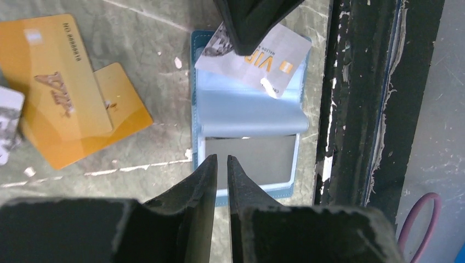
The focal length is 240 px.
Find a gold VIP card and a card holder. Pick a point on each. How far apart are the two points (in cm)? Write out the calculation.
Gold VIP card: at (45, 68), depth ≈ 16.4 cm
Card holder: at (257, 123), depth ≈ 20.0 cm
Difference across the image ≈ 15.6 cm
Depth difference = 20.0 − 16.4 = 3.6 cm
Total distance = √(difference across the image² + depth difference²) = √(15.6² + 3.6²) = 16.0 cm
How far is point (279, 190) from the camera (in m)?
0.241
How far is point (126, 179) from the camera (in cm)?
20.4
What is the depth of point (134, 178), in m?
0.206
